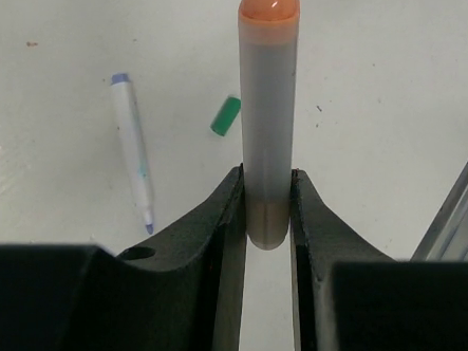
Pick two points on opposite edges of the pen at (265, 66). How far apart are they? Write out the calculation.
Real size ≈ 1.3 cm
Endpoints: (240, 66), (295, 66)
Size in the image = 295 - 240 = 55 px
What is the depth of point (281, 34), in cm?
9.2
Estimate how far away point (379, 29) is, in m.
0.427
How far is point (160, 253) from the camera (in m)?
0.073
